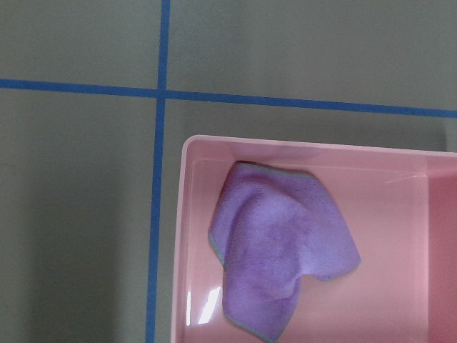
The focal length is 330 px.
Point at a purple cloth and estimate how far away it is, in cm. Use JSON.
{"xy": [278, 250], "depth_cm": 34.4}
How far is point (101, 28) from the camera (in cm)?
38.0
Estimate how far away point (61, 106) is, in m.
0.368
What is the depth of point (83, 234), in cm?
36.0
